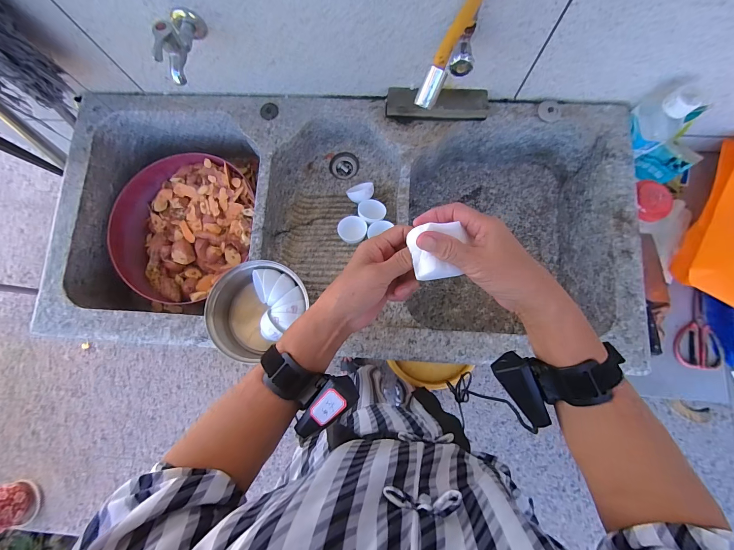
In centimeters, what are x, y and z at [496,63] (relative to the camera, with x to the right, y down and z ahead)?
(23.6, -38.5, 57.4)

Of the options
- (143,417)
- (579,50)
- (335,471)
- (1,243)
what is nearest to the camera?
(335,471)

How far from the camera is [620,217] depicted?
608 mm

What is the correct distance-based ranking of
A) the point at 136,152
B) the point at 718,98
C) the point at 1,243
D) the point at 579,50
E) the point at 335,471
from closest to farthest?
the point at 335,471 → the point at 579,50 → the point at 718,98 → the point at 136,152 → the point at 1,243

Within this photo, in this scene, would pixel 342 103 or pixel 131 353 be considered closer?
pixel 342 103

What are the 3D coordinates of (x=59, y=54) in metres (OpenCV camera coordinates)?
(-0.565, -0.407, 0.581)

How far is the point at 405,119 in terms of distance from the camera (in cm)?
65.9

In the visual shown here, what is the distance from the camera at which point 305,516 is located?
202 millimetres

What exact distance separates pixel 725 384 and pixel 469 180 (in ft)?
2.345

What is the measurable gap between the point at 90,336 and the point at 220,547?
624mm

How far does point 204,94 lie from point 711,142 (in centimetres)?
116.4

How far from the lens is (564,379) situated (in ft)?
0.916

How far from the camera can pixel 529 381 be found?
0.295 meters

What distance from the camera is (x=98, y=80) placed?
2.157 ft

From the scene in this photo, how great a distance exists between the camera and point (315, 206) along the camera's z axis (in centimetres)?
72.7

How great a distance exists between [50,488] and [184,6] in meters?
1.795

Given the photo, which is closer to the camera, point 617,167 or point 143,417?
point 617,167

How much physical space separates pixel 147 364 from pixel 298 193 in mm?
1166

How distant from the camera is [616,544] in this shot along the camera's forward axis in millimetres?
251

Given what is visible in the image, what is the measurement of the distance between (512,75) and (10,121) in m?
0.991

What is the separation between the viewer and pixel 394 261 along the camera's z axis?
31.6cm

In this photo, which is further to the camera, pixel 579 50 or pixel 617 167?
pixel 617 167

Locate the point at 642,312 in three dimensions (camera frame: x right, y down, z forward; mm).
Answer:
(499, 68, 572)
